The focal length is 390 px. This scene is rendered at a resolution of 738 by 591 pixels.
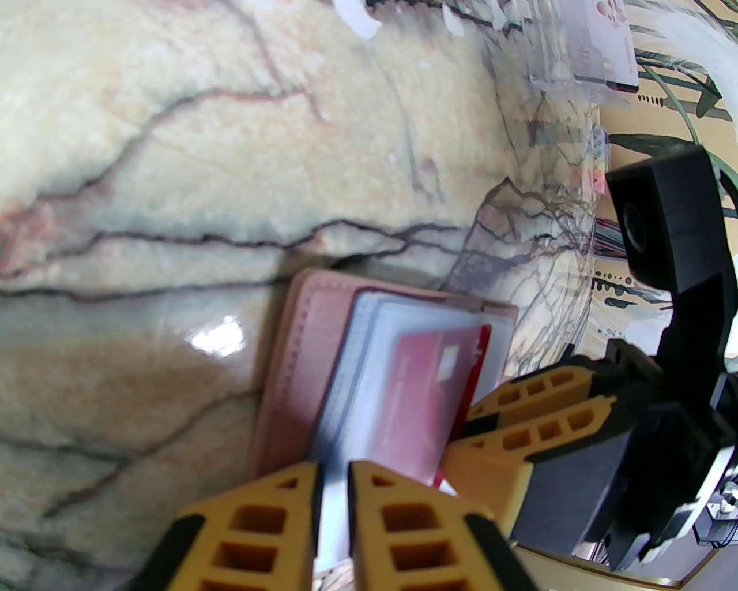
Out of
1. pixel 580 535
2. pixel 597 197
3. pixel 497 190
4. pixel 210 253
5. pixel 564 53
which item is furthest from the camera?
pixel 597 197

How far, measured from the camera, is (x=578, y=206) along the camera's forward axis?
323 millimetres

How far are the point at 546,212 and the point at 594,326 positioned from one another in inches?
21.51

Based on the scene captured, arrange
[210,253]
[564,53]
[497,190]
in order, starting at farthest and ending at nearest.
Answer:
1. [564,53]
2. [497,190]
3. [210,253]

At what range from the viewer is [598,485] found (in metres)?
0.085

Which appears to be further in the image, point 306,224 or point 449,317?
point 449,317

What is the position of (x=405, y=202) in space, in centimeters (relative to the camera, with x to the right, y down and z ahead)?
(2.0, -2.3, 10.6)

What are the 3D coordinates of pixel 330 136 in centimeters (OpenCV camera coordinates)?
(-0.1, -3.3, 8.1)

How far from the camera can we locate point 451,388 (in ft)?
0.401

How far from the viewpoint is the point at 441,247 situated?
0.125m

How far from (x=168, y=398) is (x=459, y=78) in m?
0.131

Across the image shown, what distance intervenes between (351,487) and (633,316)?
73.0cm

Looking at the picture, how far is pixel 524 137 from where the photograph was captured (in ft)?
0.563

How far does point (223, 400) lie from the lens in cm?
7.5

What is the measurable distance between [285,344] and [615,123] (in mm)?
708

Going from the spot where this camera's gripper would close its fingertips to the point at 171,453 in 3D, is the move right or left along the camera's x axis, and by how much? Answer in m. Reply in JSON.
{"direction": "left", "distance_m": 0.028}

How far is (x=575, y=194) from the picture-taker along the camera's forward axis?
0.990 ft

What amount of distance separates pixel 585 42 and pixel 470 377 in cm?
22.7

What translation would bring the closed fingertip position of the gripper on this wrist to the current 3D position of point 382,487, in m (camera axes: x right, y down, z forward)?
(0.015, -0.003, -0.019)

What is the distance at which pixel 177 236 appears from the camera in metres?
0.061

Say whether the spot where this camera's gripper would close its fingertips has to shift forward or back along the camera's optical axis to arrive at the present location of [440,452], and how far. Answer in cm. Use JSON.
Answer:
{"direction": "forward", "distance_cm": 3.7}

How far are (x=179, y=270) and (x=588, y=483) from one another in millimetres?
127

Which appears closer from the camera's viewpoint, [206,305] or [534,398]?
[206,305]

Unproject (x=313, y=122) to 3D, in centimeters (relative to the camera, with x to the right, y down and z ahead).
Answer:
(-0.4, -3.4, 7.7)

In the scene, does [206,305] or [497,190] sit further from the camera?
[497,190]

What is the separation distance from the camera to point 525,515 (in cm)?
9.5

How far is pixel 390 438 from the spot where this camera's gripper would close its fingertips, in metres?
0.026
